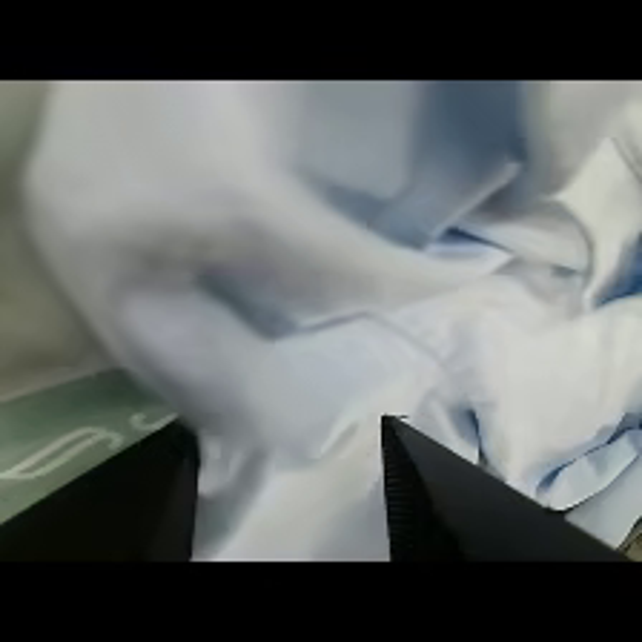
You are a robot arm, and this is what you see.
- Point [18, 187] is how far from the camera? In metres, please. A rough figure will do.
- Estimated at 0.12 metres.
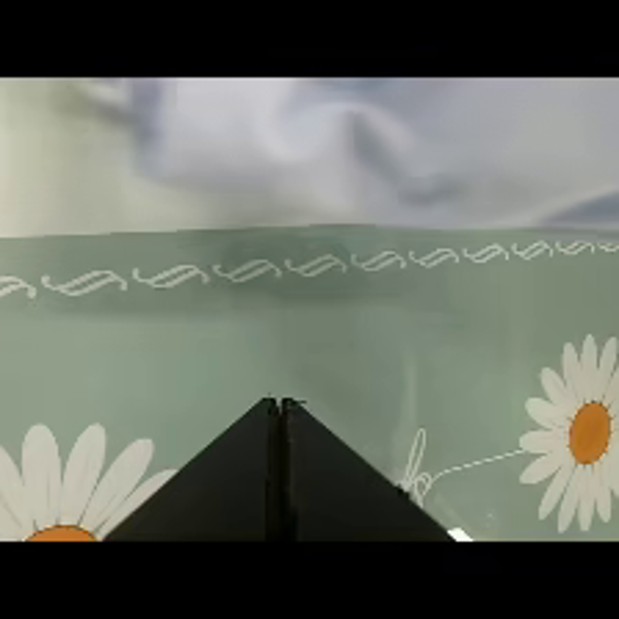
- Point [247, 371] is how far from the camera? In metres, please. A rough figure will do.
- Estimated at 0.30 metres.
